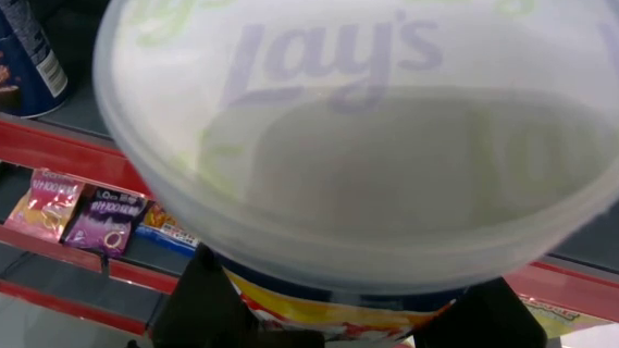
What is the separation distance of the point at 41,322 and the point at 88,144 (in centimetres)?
97.1

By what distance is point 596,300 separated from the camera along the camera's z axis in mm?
306

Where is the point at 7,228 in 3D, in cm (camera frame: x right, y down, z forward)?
(-57.4, 10.4, 66.3)

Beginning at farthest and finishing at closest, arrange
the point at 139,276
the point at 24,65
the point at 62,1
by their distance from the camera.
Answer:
the point at 139,276 → the point at 62,1 → the point at 24,65

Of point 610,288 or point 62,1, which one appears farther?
point 62,1

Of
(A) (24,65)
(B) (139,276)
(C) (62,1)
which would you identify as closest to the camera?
(A) (24,65)

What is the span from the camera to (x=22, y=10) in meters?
0.253

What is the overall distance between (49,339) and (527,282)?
115.3cm

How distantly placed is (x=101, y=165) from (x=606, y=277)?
0.426m

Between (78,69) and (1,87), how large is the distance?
86 mm

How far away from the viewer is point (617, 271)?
29.9 cm

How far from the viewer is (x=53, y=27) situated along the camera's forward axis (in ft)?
1.245

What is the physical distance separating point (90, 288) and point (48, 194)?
1.441 ft

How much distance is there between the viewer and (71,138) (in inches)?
11.73

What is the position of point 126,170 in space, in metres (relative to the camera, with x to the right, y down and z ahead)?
(-0.156, -0.003, 0.302)

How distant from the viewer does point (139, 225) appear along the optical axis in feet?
2.218

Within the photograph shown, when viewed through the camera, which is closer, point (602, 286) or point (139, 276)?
point (602, 286)

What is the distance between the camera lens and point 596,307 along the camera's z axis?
308mm

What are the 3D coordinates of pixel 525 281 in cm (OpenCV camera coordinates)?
(18.3, 9.1, 30.8)

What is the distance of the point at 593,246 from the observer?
1.010ft

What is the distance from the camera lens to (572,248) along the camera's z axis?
0.304 meters

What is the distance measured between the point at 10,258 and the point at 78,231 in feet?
1.799
